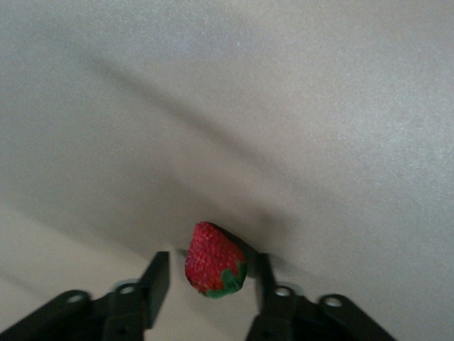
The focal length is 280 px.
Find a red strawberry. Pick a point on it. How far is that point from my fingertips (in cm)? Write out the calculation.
Where the fingertips would meet: pixel (211, 277), depth ≈ 16.4 cm
Red strawberry: pixel (215, 269), depth ≈ 13.3 cm
Ahead = object depth − fingertip depth = 13.3 − 16.4 = -3.1 cm
Right of the fingertips ≈ 0.4 cm
Down from the fingertips ≈ -1.6 cm
Distance = √(ahead² + right² + down²) = √((-3.1)² + 0.4² + (-1.6)²) = 3.5 cm
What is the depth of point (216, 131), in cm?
13.6
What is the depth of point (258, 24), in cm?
11.9
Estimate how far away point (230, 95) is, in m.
0.130
